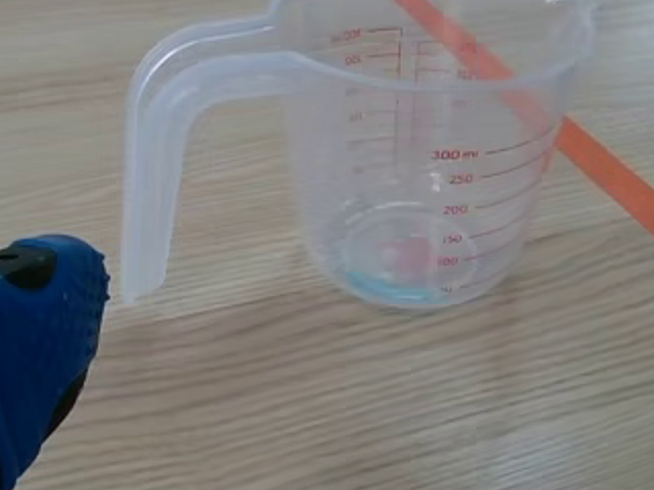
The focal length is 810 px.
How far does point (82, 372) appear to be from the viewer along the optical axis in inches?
4.27

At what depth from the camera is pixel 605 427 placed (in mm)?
222

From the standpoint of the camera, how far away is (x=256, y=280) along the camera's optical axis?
0.274 meters

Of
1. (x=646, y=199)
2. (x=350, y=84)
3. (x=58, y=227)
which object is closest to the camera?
(x=350, y=84)

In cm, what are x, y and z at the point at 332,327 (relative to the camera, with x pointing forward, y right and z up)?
(25.5, 0.2, -2.6)

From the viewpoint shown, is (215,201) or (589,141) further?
(589,141)

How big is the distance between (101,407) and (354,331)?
0.260 feet

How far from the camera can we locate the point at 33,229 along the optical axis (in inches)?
11.63

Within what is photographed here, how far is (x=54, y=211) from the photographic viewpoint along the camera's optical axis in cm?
30.6

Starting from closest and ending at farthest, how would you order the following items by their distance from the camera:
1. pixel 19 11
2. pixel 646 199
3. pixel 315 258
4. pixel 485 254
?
pixel 485 254 → pixel 315 258 → pixel 646 199 → pixel 19 11

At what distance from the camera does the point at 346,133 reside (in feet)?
0.704

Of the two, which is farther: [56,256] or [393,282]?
[393,282]

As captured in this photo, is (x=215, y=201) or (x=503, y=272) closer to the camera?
(x=503, y=272)

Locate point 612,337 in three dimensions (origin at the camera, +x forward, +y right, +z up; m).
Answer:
(0.253, 0.091, -0.030)

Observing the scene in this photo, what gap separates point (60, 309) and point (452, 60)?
0.181 meters

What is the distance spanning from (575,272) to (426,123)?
104 mm

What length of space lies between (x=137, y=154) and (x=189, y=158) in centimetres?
10.7

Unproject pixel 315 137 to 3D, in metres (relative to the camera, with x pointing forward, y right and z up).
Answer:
(0.223, -0.003, 0.029)

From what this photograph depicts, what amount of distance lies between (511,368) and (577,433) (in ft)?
0.097

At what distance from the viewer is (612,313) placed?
0.860 ft

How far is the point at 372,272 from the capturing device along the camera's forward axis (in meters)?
0.255

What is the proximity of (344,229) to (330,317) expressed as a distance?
0.031 metres

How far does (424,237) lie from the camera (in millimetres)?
238
